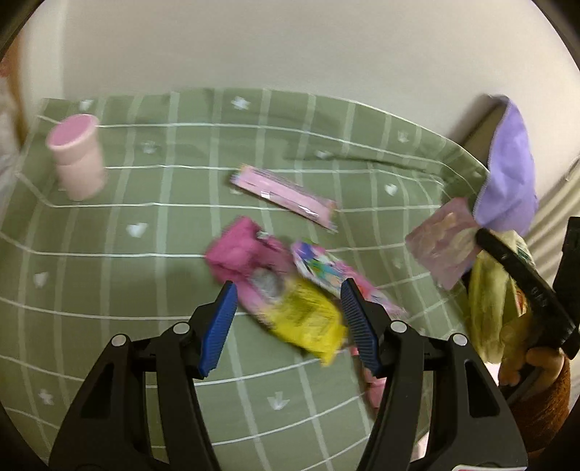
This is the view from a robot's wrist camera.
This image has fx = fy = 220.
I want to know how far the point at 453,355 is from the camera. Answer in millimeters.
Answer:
52
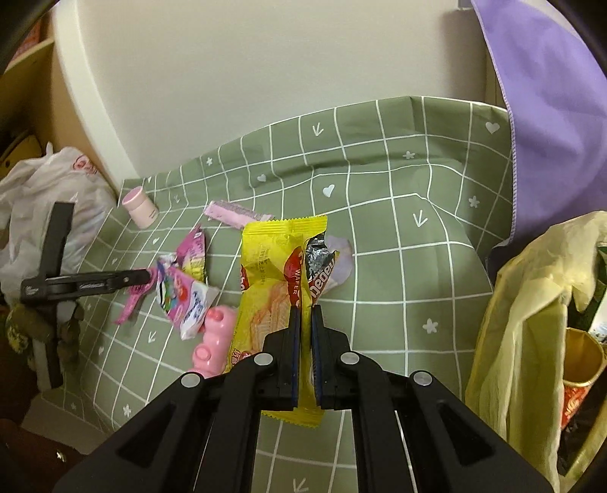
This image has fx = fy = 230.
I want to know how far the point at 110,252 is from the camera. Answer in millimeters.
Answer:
337
